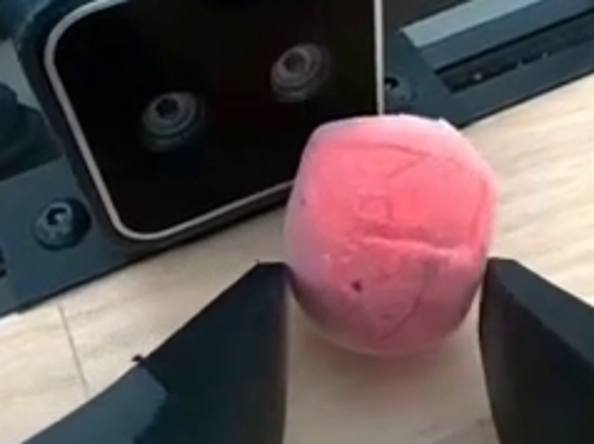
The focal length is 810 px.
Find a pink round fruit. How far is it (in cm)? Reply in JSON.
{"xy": [390, 233], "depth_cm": 9.5}
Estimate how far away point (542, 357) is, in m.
0.082
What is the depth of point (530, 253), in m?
0.124
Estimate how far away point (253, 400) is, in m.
0.075
